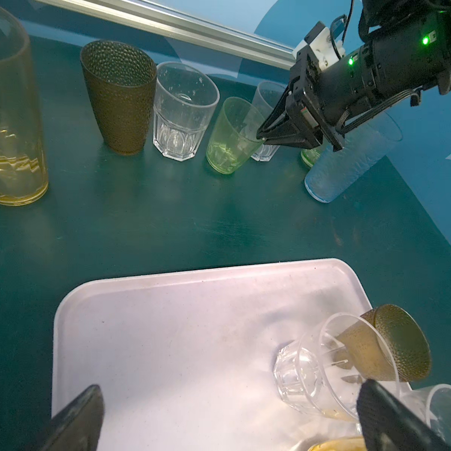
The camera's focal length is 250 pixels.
Which horizontal direction must the short brown dimpled plastic tumbler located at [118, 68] itself travel to be centred in the picture?

right

Based on the photo, is the short brown dimpled plastic tumbler narrow enough to grip with fingers that open to 6 inches?

Yes.

Which direction on screen, down or up, brings the short brown dimpled plastic tumbler to the tray located at [176, 340]?

down

